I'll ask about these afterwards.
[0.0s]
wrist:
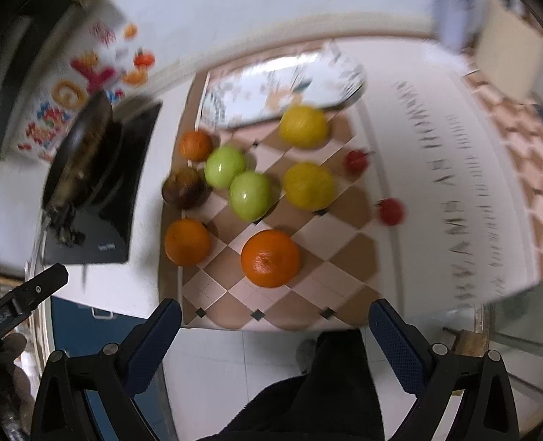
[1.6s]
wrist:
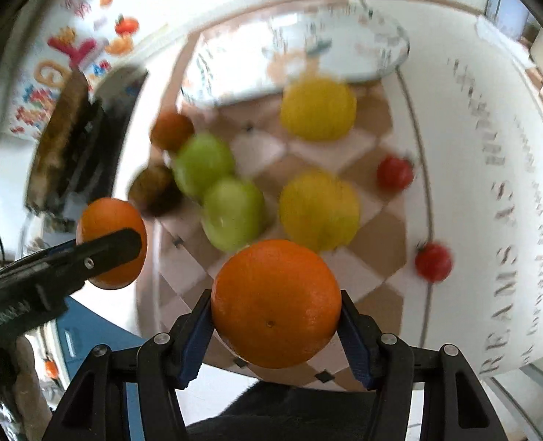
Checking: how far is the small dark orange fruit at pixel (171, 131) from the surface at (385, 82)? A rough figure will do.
229 mm.
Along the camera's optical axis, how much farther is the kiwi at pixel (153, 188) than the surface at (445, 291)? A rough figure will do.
65 mm.
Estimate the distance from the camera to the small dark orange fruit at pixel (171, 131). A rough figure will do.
216 mm.
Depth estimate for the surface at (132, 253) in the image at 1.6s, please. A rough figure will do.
117 mm.
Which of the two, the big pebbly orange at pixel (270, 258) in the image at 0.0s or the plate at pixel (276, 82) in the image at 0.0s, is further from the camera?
The plate.
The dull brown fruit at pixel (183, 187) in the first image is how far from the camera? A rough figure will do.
288 mm.
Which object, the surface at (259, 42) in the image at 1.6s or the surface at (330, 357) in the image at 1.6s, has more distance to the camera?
The surface at (259, 42) in the image at 1.6s.
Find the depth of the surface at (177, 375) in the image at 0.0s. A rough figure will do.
1087 mm.
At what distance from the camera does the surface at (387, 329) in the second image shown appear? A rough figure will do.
150 mm.
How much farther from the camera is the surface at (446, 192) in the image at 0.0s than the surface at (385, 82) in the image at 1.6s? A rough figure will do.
52 mm.
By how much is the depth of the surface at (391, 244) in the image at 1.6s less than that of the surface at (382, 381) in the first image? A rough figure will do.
587 mm.
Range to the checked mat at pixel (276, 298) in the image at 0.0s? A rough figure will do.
257 mm.
